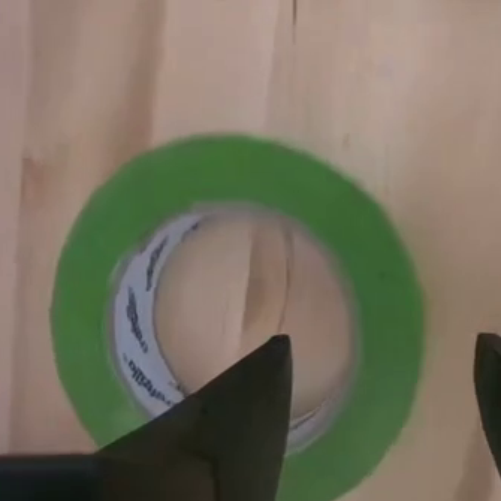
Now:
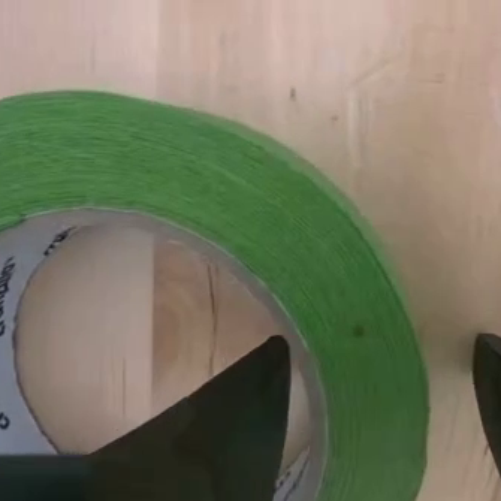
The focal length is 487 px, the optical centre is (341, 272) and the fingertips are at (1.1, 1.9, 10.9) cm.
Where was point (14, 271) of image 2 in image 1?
[164, 246]
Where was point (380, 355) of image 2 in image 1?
[395, 290]
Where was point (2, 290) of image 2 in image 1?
[156, 258]
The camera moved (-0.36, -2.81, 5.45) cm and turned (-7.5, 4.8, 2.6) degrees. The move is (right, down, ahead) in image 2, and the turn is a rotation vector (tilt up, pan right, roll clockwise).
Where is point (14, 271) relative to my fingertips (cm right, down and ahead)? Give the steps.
Match in image 1: (164, 246)
Lens distortion: small
Without the rotation = (164, 246) rotated by (7.5, -4.8, -2.6) degrees = (111, 189)
Parallax in x = 111 - 14 = 97 px
Pixels from centre = 111 - 341 = -230 px
Depth = (focal length × move right - pixels from centre × move ahead) / parallax = (487 × (-0.36) - (-230) × 5.45) / 97 = (-175.32 - (-1253.5)) / 97 = 1078.18 / 97 = 11.1 cm
Right of the camera = (x - centre x) × depth / focal length = (14 - 341) × 11.1 / 487 = -7.5 cm
Down from the camera = (y - centre y) × depth / focal length = (271 - 272) × 11.1 / 487 = 0.0 cm
Offset = (right, down, depth) - fingertips = (-7.5, 0.0, 11.1) - (1.1, 1.9, 10.9) = (-8.6, -1.9, 0.2) cm
Between the fingers? no
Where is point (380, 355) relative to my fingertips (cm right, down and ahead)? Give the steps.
Match in image 1: (395, 290)
Lens distortion: small
Without the rotation = (395, 290) rotated by (7.5, -4.8, -2.6) degrees = (353, 225)
Parallax in y = 225 - 355 = -130 px
Pixels from centre = 225 - 272 = -47 px
Depth = (focal length × move down - pixels from centre × move ahead) / parallax = (487 × (-2.81) - (-47) × 5.45) / (-130) = (-1368.47 - (-256.15)) / (-130) = -1112.32 / (-130) = 8.6 cm
Right of the camera = (x - centre x) × depth / focal length = (380 - 341) × 8.6 / 487 = 0.7 cm
Down from the camera = (y - centre y) × depth / focal length = (355 - 272) × 8.6 / 487 = 1.5 cm
Offset = (right, down, depth) - fingertips = (0.7, 1.5, 8.6) - (1.1, 1.9, 10.9) = (-0.4, -0.4, -2.3) cm
Between the fingers? maybe
